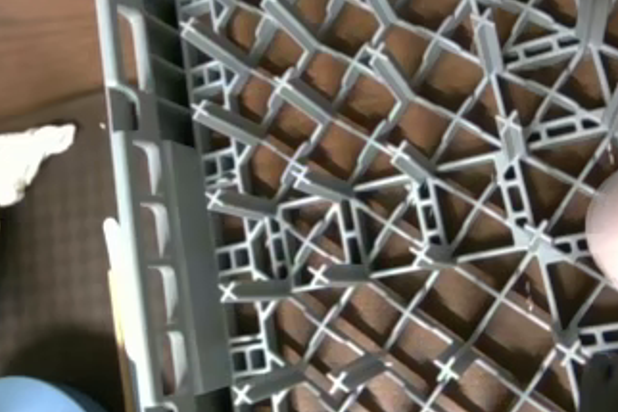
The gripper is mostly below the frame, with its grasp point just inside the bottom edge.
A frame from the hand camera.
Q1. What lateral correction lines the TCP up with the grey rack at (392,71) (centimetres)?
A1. 6.7cm right

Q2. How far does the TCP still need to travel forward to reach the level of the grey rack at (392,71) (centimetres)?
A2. about 26.1cm

